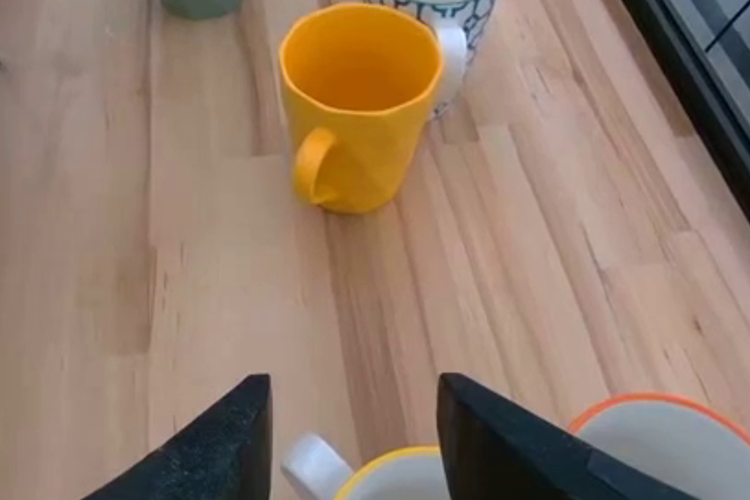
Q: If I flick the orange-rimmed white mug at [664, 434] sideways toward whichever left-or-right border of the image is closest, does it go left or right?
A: right
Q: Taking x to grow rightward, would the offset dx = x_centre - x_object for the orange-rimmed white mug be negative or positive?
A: negative
